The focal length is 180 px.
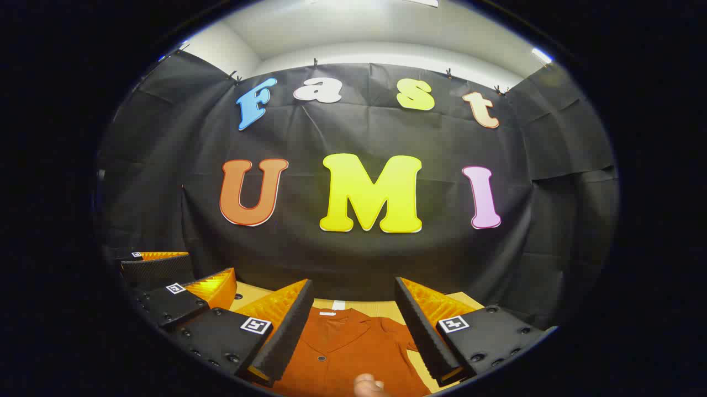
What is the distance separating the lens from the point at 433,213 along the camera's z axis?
56.9cm

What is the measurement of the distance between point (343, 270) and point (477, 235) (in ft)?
1.717

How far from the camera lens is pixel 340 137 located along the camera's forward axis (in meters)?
0.612

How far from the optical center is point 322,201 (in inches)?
22.44

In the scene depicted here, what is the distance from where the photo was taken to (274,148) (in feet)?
1.959

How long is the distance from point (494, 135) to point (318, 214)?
2.991ft

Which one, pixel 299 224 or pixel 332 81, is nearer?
pixel 299 224

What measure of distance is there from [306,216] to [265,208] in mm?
149

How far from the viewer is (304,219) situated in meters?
0.560

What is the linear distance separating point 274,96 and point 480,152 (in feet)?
3.244

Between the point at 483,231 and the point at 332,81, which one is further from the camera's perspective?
the point at 332,81

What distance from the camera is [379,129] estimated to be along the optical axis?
0.627m

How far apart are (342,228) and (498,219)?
0.632 m

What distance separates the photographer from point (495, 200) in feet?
1.854

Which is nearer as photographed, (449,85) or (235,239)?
(235,239)

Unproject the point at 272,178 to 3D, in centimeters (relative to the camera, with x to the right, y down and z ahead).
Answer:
(-28.9, -9.7, 57.1)

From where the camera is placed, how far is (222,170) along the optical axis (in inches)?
22.54

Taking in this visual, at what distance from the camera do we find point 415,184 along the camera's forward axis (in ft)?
1.911

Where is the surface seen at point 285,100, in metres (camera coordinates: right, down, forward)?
(-0.316, -0.533, 0.642)

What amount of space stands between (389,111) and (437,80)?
1.470 ft

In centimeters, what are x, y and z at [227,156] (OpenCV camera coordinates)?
(-52.8, -21.7, 58.2)
